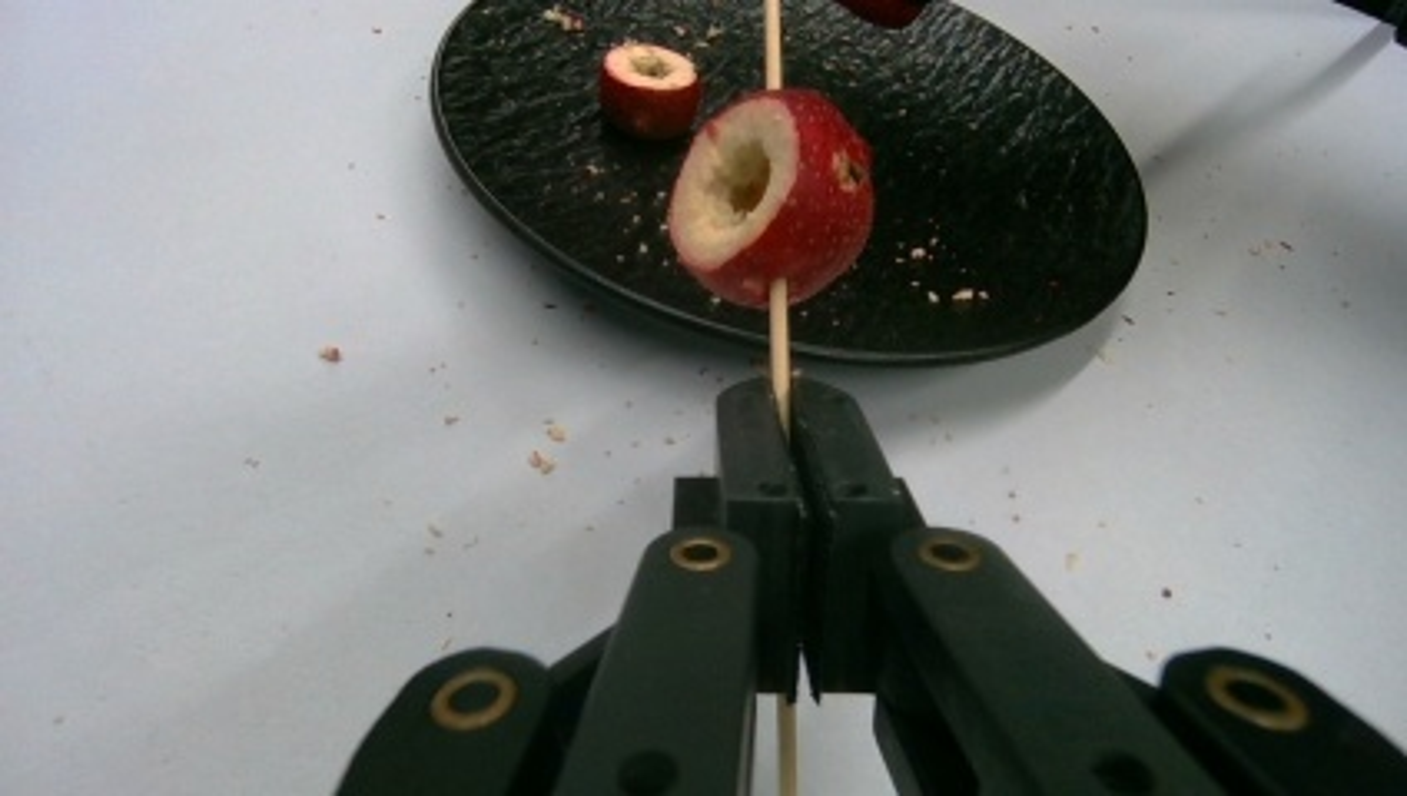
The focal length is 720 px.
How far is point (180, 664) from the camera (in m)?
0.118
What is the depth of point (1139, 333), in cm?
20.7
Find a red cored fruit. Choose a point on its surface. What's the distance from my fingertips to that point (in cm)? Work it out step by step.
Where the fingertips would meet: at (765, 446), depth ~ 11.4 cm
Red cored fruit: at (774, 190), depth ~ 8.6 cm
Ahead = object depth - fingertip depth = 8.6 - 11.4 = -2.8 cm
Right of the fingertips ~ -0.1 cm
Down from the fingertips ~ -3.2 cm
Total distance = sqrt(ahead**2 + right**2 + down**2) = sqrt((-2.8)**2 + (-0.1)**2 + (-3.2)**2) = 4.3 cm
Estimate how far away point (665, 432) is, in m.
0.161
